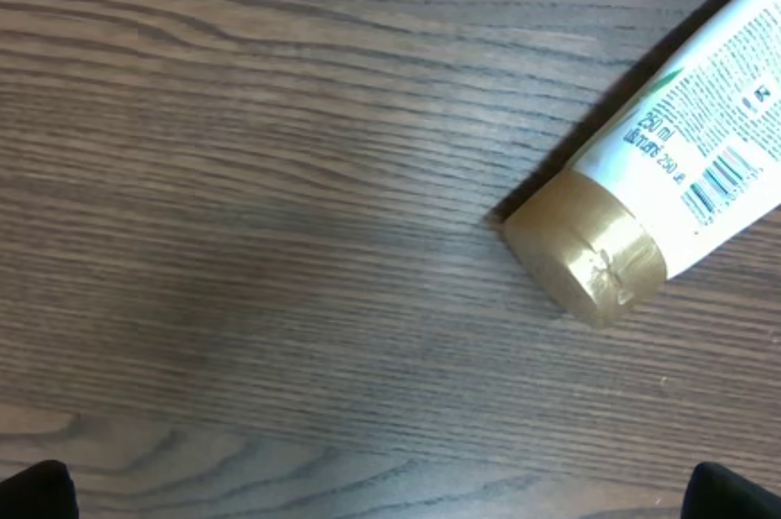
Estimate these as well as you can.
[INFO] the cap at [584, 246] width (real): 0.045 meters
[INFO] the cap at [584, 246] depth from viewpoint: 0.168 meters
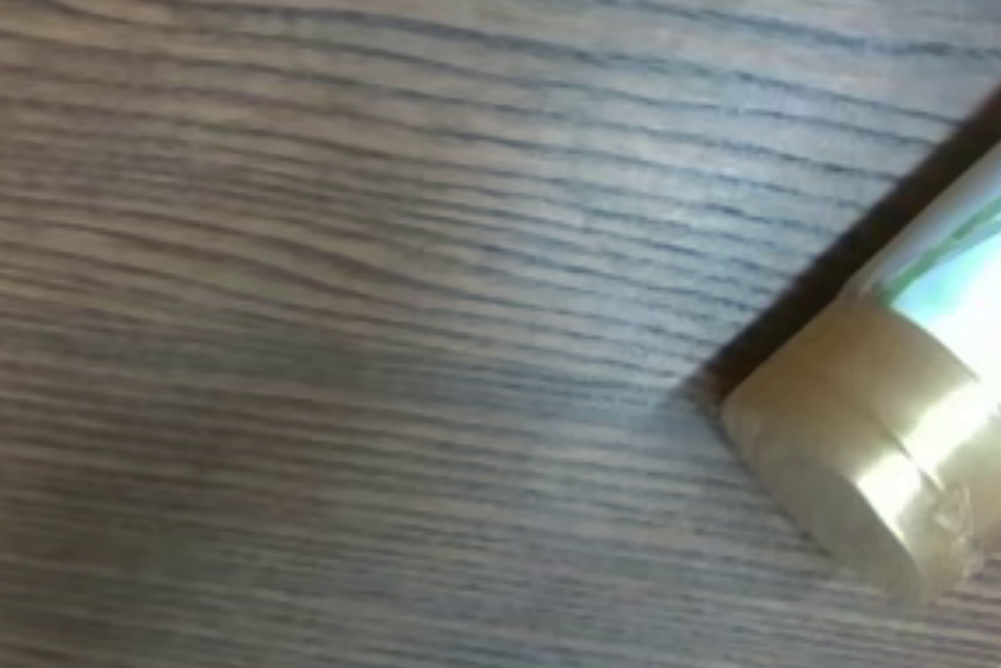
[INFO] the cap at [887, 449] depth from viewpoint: 0.170 meters
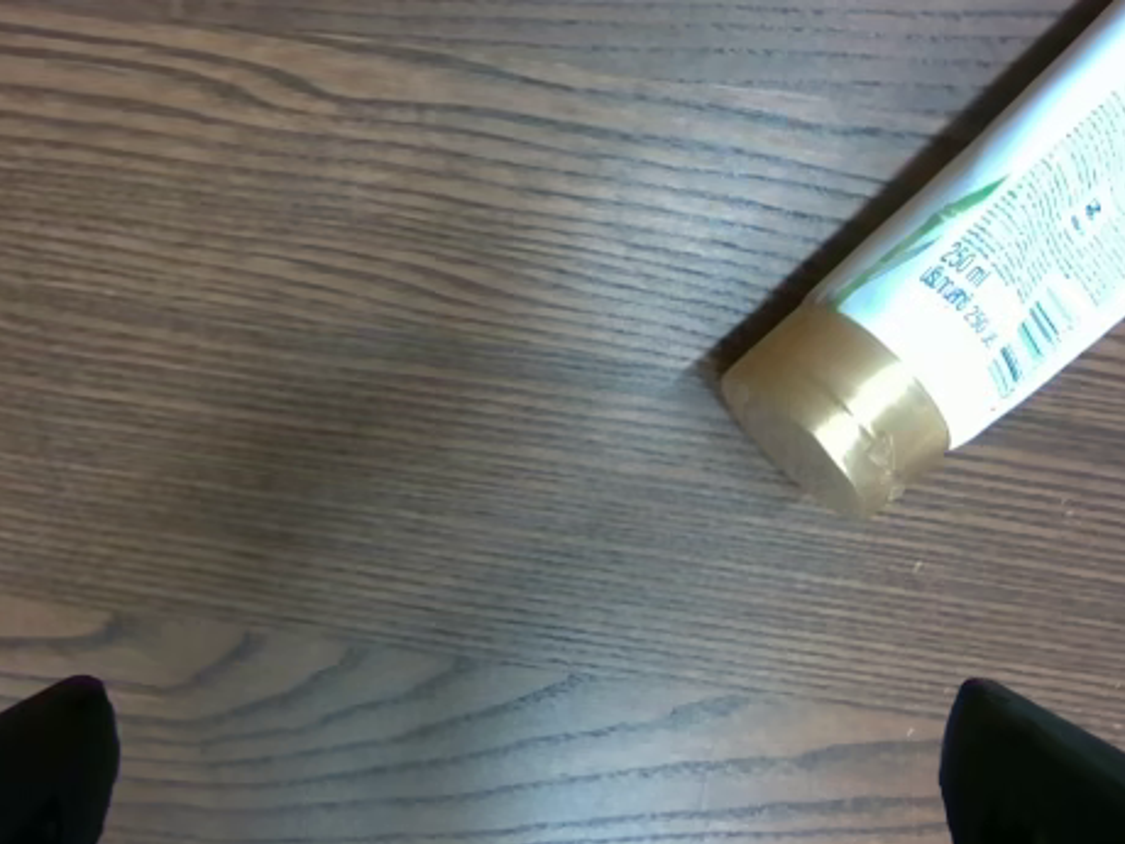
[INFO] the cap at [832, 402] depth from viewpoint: 0.170 meters
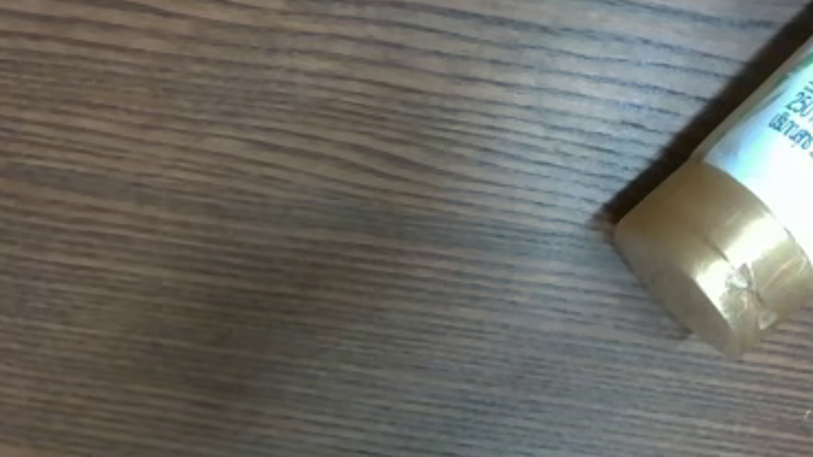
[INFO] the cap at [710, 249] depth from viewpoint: 0.172 meters
